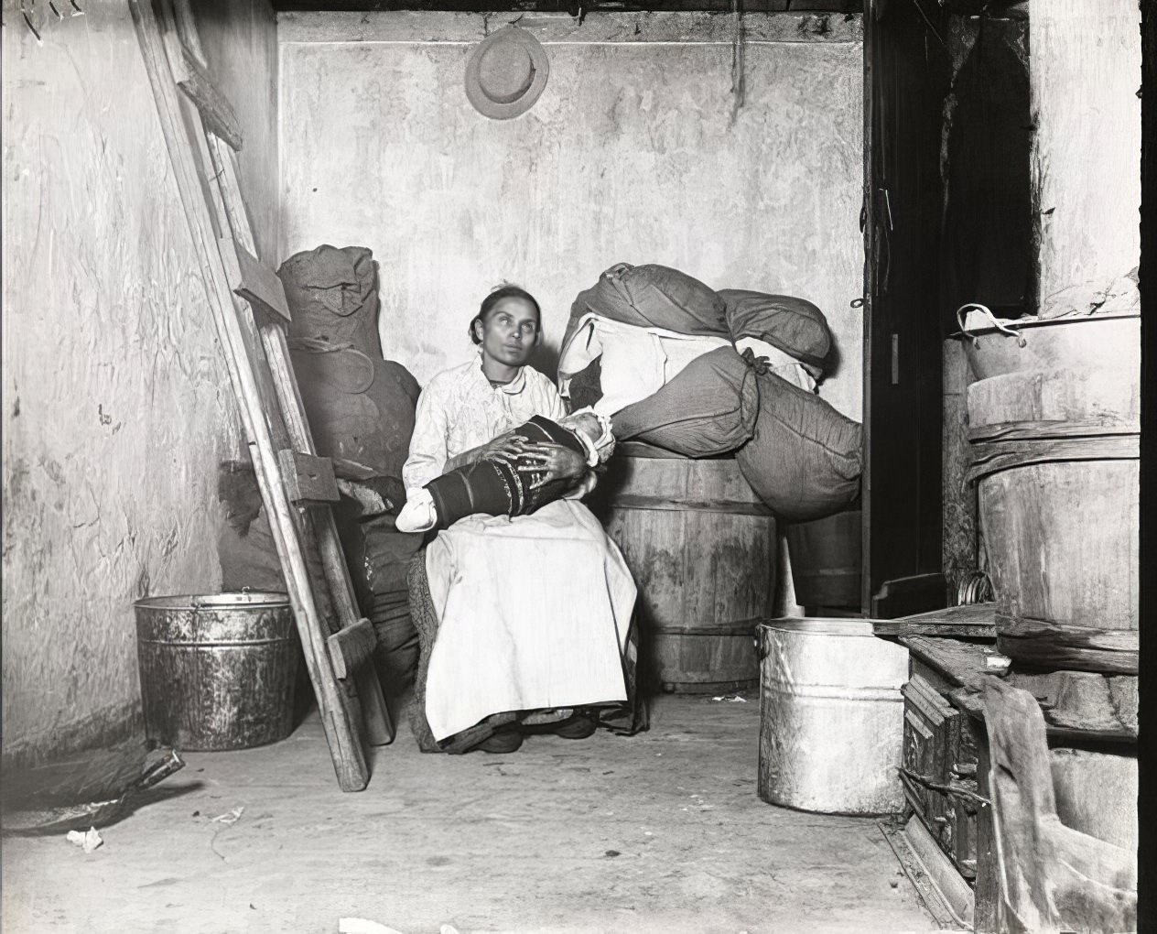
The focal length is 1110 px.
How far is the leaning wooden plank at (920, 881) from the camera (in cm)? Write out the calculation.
Opposite edges: (884, 820), (969, 931)
Real size ~ 30.3 cm
Size in pixels = sqrt((969 - 884)**2 + (931 - 820)**2) = 140 px
Depth = focal length * real size / size in pixels = 1110 * 30.3 / 140 = 240.2 cm
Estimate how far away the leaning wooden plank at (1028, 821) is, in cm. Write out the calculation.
Opposite edges: (1026, 690), (1053, 933)
Real size ~ 38.3 cm
Size in pixels = sqrt((1053 - 1026)**2 + (933 - 690)**2) = 244 px
Depth = focal length * real size / size in pixels = 1110 * 38.3 / 244 = 174.2 cm
